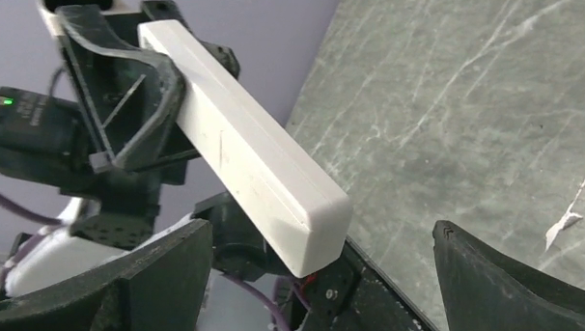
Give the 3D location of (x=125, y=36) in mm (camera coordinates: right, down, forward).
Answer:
(-101, -78, 266)

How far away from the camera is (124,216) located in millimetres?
361

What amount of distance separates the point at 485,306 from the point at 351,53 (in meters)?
0.542

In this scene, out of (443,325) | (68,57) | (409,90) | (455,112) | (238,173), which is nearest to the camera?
(238,173)

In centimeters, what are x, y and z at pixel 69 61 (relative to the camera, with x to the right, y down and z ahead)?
(-12.9, -6.1, 25.9)

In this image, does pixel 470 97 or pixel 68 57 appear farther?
pixel 470 97

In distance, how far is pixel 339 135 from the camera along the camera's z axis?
561 millimetres

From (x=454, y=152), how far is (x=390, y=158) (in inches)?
3.53

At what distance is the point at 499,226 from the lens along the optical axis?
12.20 inches

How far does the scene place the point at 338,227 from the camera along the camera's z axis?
0.475 feet

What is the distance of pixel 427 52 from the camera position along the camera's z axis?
1.475 feet

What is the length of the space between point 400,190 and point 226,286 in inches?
16.70

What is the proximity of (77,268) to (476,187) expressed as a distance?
0.377 meters

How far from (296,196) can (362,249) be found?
0.325 metres

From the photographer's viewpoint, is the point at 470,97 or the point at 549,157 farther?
the point at 470,97

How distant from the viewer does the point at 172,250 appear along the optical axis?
4.57 inches

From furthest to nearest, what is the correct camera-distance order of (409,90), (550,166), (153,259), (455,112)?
1. (409,90)
2. (455,112)
3. (550,166)
4. (153,259)

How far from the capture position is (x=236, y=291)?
68.7 cm

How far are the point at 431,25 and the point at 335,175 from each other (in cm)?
21.3

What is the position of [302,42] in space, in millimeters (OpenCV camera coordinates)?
(19, -211, 730)

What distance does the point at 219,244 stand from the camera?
0.424 metres

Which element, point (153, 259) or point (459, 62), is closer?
point (153, 259)

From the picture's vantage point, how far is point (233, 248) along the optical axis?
0.426 meters
